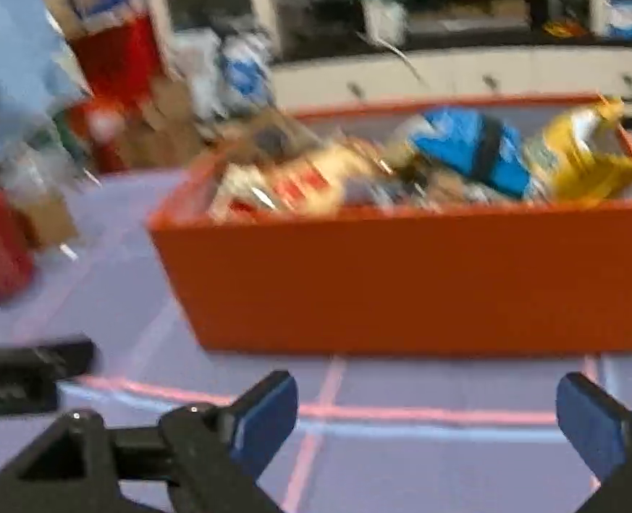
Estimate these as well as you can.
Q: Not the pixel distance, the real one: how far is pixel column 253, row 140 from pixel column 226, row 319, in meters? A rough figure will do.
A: 0.13 meters.
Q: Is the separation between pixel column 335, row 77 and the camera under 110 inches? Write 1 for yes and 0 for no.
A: 1
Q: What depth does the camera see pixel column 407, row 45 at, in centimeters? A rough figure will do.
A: 151 centimeters.
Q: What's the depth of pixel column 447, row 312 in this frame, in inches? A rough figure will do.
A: 11 inches.
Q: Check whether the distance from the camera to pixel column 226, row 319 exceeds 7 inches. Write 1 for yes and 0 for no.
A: 1
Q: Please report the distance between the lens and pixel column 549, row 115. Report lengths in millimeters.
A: 367 millimeters.
